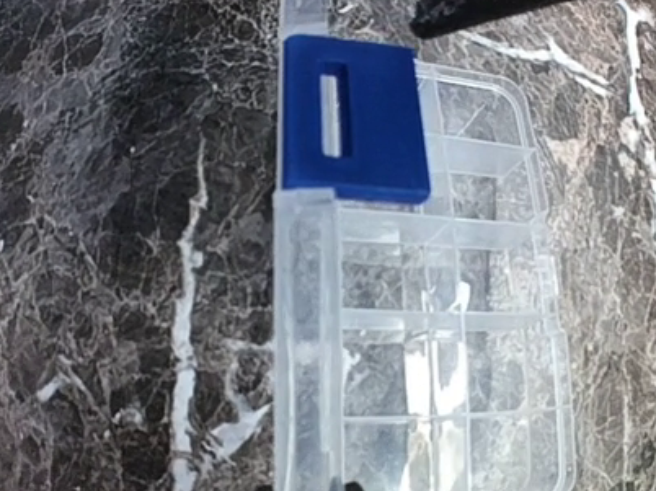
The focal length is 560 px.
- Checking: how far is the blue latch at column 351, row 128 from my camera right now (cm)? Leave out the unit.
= 7.4
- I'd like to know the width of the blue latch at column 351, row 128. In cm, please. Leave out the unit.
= 1.9
